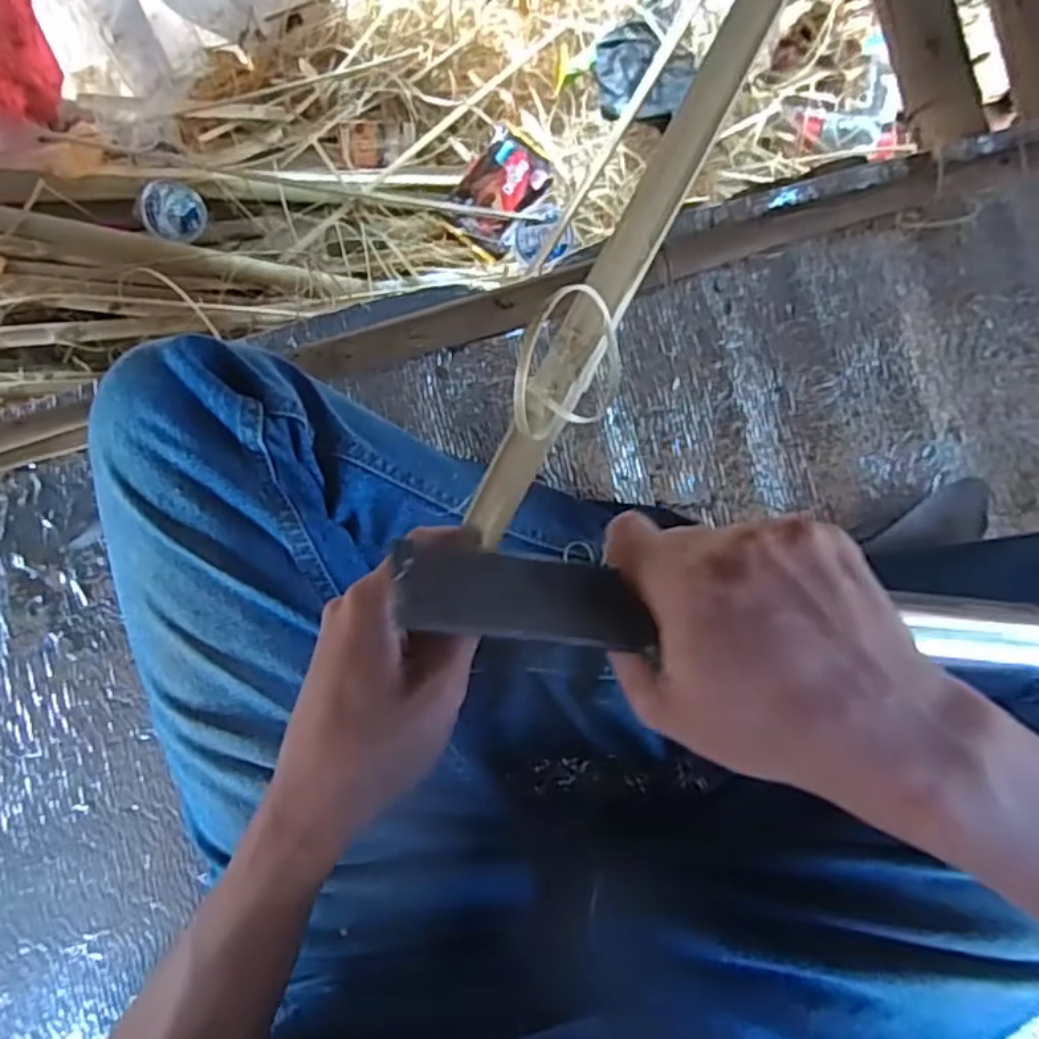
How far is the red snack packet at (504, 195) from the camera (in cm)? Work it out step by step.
Edge pixels: (533, 144), (468, 235)
True size ≈ 14.1 cm
Size in pixels = √((533 - 468)² + (235 - 144)²) = 112 px
Focal length ≈ 760 px
Distance = focal length × true size / size in pixels = 760 × 14.1 / 112 = 95.7 cm
